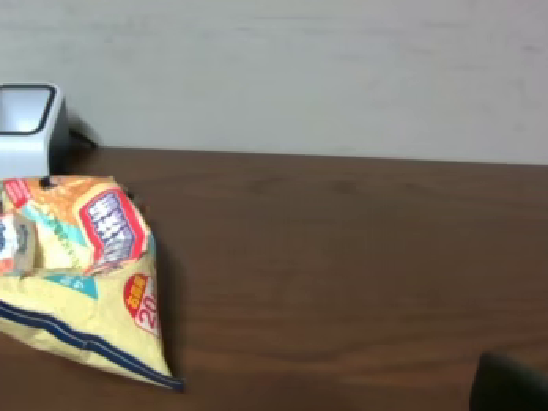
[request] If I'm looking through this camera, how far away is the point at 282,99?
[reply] ~583 millimetres
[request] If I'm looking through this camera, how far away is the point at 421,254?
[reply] ~449 millimetres
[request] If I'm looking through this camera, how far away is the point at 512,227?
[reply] ~501 millimetres
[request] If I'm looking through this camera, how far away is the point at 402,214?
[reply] ~508 millimetres
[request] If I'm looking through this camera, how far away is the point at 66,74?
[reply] ~561 millimetres
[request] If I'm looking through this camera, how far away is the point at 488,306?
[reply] ~397 millimetres
